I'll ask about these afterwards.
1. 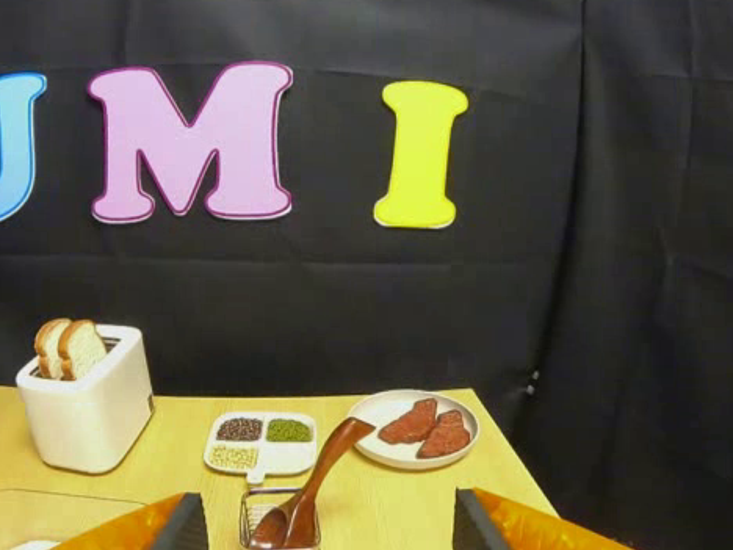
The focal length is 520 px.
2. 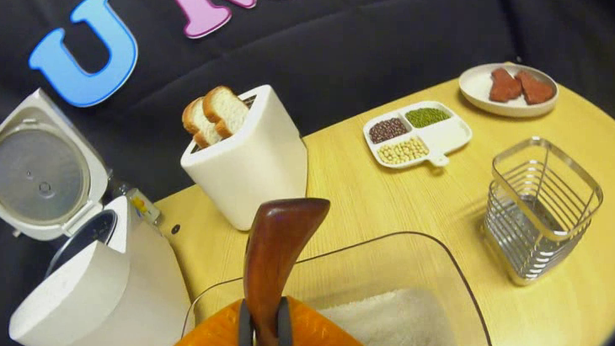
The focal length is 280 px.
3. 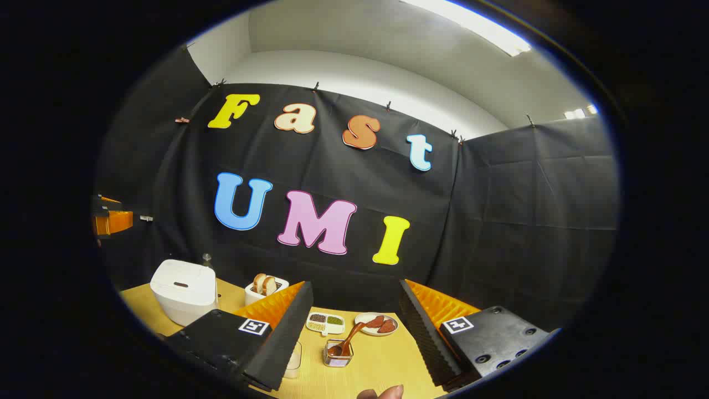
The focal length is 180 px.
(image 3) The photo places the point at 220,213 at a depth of 765 millimetres.
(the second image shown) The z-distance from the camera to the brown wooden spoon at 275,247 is 94 millimetres.
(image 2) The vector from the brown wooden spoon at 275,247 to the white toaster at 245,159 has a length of 239 millimetres.
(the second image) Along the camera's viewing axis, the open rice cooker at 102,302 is 160 millimetres out.
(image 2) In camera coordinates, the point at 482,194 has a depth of 278 millimetres.
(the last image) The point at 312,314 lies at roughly 631 millimetres from the camera.
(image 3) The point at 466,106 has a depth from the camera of 1915 millimetres.
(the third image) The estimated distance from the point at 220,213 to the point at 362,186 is 806 millimetres.
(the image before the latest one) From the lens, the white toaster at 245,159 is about 320 millimetres away.
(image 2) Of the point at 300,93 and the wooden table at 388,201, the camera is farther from the point at 300,93.
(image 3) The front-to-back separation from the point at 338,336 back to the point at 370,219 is 433 millimetres.
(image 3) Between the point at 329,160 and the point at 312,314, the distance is 872 millimetres.
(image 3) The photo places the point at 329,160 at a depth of 931 millimetres.
